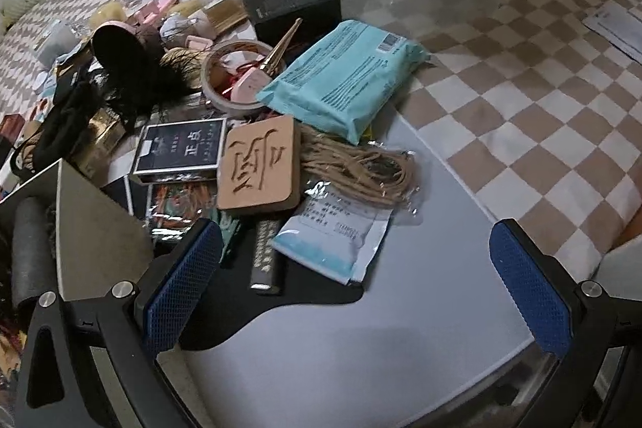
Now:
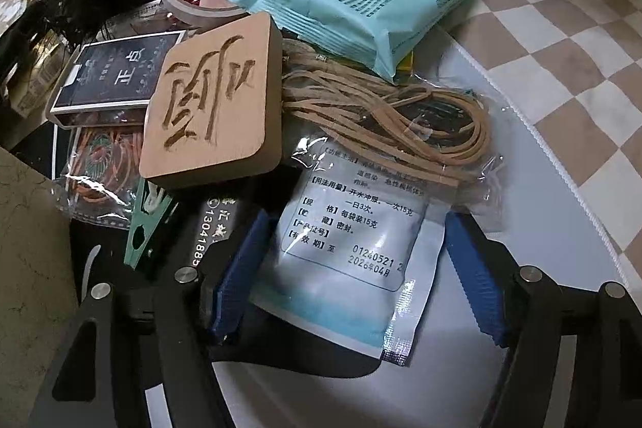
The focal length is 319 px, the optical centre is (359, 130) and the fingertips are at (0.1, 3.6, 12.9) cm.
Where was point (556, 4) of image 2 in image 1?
[475, 70]
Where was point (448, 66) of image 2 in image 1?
[393, 130]
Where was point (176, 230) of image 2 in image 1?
[241, 238]
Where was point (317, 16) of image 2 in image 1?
[313, 110]
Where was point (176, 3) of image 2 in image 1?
[217, 99]
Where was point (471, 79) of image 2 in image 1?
[406, 139]
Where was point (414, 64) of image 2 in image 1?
[372, 131]
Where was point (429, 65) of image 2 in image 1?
[382, 130]
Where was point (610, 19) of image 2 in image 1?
[520, 71]
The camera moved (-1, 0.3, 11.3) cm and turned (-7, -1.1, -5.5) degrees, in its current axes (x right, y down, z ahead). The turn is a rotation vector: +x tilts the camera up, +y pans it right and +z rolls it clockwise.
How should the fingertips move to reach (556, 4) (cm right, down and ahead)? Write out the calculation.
Same point in image 1: (475, 70)
Lens distortion: too large to triangulate
Depth ≈ 18.4 cm
Right of the camera ≈ 14.2 cm
Down from the camera ≈ -9.0 cm
From the fingertips = (right, down, depth) - fingertips = (14.2, -9.0, 18.4) - (0.1, 3.6, 12.9) = (14.1, -12.6, 5.5) cm
Is that point where the fingertips would close? no
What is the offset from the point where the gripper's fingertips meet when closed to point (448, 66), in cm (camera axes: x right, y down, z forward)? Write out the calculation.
Same point in image 1: (393, 130)
Lens distortion: small
With the camera's turn undone = (393, 130) rotated by (7, 1.1, 5.5) degrees = (401, 94)
Shift in x = 401 - 448 = -47 px
Pixels from centre = 401 - 359 = 42 px
Depth = (focal length × move right - pixels from centre × move ahead) / shift = (319 × (-1) - 42 × 11.3) / (-47) = (-319 - 474.6) / (-47) = -793.6 / (-47) = 16.9 cm
Right of the camera ≈ 4.9 cm
Down from the camera ≈ -3.5 cm
From the fingertips = (right, down, depth) - fingertips = (4.9, -3.5, 16.9) - (0.1, 3.6, 12.9) = (4.8, -7.1, 4.0) cm
Is that point where the fingertips would close? no
